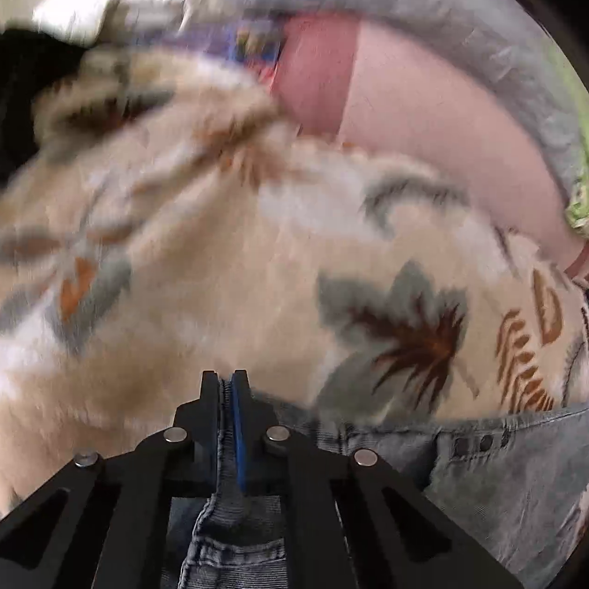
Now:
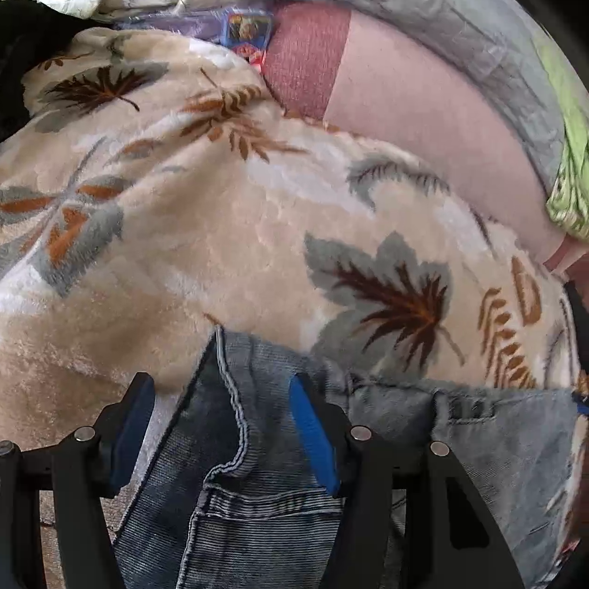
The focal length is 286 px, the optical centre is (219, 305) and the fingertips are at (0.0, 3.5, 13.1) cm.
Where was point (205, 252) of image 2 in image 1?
[215, 298]
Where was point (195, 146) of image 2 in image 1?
[205, 180]
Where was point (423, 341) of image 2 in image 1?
[436, 376]
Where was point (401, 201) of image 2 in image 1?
[419, 224]
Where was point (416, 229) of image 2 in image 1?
[433, 255]
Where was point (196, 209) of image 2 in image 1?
[206, 254]
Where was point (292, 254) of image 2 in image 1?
[304, 294]
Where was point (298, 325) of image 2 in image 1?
[308, 369]
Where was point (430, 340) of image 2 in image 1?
[443, 375]
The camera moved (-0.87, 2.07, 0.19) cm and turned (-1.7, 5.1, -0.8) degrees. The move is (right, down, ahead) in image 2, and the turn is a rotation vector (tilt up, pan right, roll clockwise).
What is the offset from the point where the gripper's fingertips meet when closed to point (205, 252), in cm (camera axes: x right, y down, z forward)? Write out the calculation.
Same point in image 1: (215, 298)
Lens distortion: small
Corrected for the turn = (215, 298) rotated by (1.7, -5.1, 0.8) degrees = (190, 289)
Shift in y = 289 − 252 = 37 px
Pixels from centre = 289 − 305 = -16 px
Depth = (focal length × move down − pixels from centre × move ahead) ÷ shift = (286 × 2.07 − (-16) × 0.19) ÷ 37 = (592.02 − (-3.04)) ÷ 37 = 595.06 ÷ 37 = 16.1 cm
Right of the camera = (x − centre x) × depth ÷ focal length = (205 − 219) × 16.1 ÷ 286 = -0.8 cm
Down from the camera = (y − centre y) × depth ÷ focal length = (252 − 305) × 16.1 ÷ 286 = -3.0 cm
From the fingertips = (right, down, depth) − fingertips = (-0.8, -3.0, 16.1) − (0.0, 3.5, 13.1) = (-0.8, -6.5, 3.0) cm
Between the fingers? no
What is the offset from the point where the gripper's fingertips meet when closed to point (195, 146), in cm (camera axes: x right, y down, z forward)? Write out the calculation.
Same point in image 1: (205, 180)
Lens distortion: too large to triangulate
Estimated depth ≈ 18.3 cm
Right of the camera ≈ -1.8 cm
Down from the camera ≈ -11.5 cm
From the fingertips = (right, down, depth) − fingertips = (-1.8, -11.5, 18.3) − (0.0, 3.5, 13.1) = (-1.8, -15.0, 5.2) cm
Between the fingers? no
